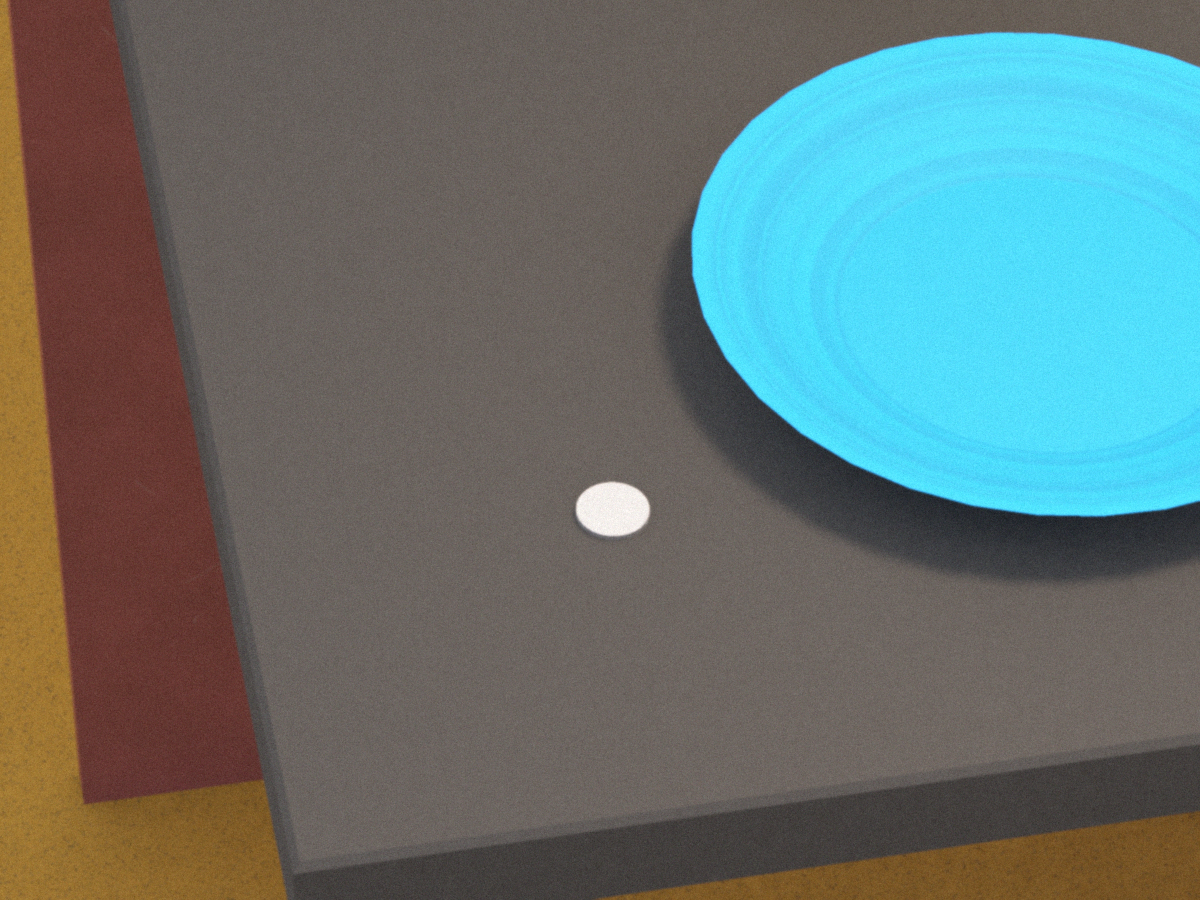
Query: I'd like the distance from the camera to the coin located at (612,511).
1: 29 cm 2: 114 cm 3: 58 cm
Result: 2: 114 cm
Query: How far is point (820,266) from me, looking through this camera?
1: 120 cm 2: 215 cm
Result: 1: 120 cm
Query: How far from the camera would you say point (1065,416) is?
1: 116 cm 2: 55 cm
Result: 1: 116 cm
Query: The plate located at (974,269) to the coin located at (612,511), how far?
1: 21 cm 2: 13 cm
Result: 2: 13 cm
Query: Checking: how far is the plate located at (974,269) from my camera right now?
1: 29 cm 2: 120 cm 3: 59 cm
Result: 2: 120 cm
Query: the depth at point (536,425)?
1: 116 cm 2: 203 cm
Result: 1: 116 cm
